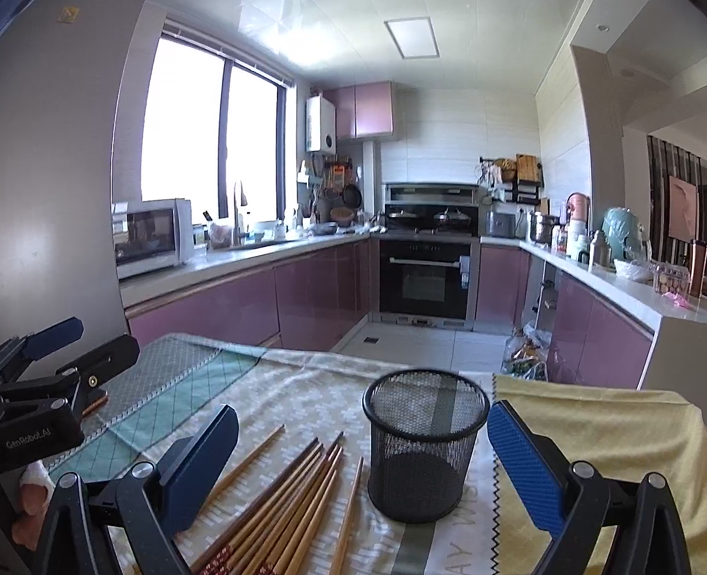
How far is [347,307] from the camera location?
227.0cm

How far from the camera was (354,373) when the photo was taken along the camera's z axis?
415mm

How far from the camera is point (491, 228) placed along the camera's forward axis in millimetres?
2363

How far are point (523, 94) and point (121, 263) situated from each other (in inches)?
135.22

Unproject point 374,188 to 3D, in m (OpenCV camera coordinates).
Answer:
(0.206, -1.003, 2.980)

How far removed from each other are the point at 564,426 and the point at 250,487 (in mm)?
342

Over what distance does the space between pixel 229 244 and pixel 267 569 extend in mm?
1745

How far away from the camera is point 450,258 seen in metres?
2.392

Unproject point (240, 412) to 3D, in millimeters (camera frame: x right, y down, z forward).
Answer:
(-139, 147, 331)

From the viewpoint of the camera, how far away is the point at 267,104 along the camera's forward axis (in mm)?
2217

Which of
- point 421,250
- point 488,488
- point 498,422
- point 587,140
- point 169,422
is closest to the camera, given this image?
point 498,422

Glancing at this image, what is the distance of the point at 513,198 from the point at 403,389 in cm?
290.9

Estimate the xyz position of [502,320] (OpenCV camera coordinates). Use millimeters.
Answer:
(1250, 256, 2356)

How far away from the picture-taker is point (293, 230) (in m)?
2.379

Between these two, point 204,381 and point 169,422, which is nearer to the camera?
point 169,422

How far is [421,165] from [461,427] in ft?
9.853

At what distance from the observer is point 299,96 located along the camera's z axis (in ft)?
7.733

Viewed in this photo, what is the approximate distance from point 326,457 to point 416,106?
3252 millimetres

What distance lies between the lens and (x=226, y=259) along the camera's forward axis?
1111 mm

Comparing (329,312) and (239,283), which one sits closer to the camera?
(239,283)

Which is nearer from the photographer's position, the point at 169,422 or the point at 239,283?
the point at 169,422

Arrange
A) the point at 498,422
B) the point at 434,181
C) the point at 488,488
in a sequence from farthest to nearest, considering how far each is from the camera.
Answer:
the point at 434,181, the point at 488,488, the point at 498,422

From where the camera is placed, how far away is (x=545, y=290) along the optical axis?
1.558 m
